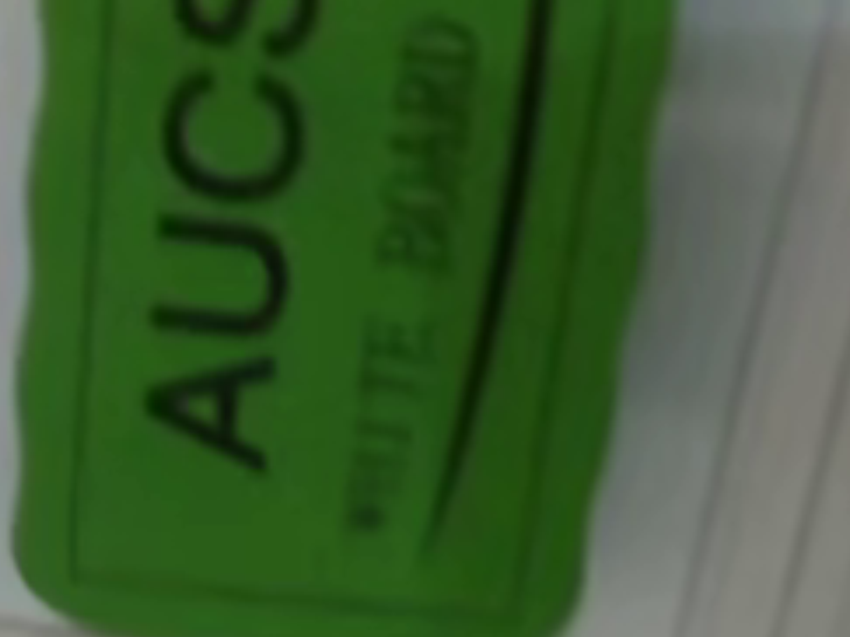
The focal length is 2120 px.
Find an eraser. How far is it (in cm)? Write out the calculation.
Pixel: (323, 218)
Edge pixels: (28, 200), (646, 235)
Size in the image = sqrt((646 - 28)**2 + (235 - 200)**2) = 619 px
Physical size ~ 5.8 cm
Depth = focal length * physical size / size in the image = 2120 * 5.8 / 619 = 19.9 cm
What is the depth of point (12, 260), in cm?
23.8
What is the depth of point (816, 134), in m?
0.233
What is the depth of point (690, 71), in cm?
23.1
